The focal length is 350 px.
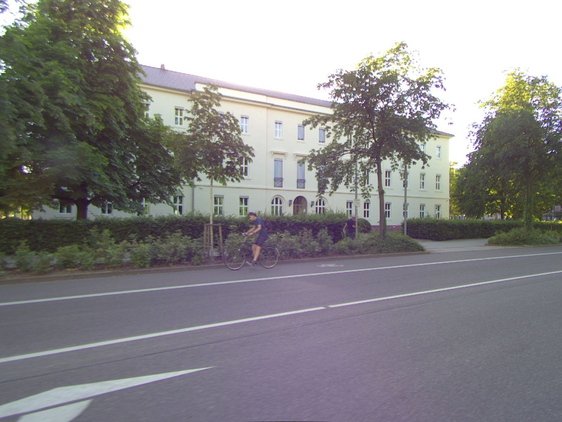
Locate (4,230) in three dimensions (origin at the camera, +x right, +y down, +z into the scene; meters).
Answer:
(-10.72, 0.73, 13.74)

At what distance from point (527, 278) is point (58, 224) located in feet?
54.1

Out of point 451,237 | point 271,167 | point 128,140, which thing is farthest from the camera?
point 271,167

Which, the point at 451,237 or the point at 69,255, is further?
the point at 451,237

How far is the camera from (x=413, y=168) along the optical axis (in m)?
46.5

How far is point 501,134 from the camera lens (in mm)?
21512

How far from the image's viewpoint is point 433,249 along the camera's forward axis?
1713cm

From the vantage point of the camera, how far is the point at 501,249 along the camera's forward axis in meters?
16.6

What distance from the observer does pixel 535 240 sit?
2249 centimetres

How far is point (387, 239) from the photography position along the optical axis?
16.5 metres

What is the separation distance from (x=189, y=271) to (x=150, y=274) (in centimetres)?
107

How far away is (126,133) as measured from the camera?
66.1 feet

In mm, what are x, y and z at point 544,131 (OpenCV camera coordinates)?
(15603, -4500, 20020)

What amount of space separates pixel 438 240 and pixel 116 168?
68.4ft

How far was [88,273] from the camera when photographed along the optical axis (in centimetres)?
969

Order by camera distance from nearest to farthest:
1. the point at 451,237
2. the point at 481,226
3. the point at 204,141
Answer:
1. the point at 204,141
2. the point at 451,237
3. the point at 481,226

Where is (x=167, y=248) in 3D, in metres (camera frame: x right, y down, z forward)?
(-3.84, 1.22, 11.85)

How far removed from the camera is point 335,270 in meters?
9.66

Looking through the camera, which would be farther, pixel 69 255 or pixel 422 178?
pixel 422 178

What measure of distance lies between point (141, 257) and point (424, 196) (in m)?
43.9

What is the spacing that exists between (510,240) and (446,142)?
30.2 meters

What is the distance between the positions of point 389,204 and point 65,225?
3810 cm

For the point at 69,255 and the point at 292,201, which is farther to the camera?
the point at 292,201
